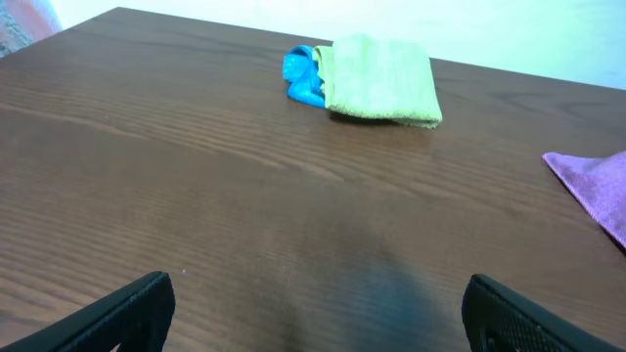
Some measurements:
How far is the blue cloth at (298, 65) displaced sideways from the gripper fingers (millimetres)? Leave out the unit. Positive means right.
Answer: -23
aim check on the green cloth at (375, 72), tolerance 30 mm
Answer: no
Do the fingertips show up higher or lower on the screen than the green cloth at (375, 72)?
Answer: lower
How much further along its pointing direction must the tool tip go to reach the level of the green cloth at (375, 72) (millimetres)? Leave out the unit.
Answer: 327
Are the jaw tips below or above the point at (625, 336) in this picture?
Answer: above
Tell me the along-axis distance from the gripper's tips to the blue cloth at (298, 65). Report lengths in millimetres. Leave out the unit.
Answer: 379
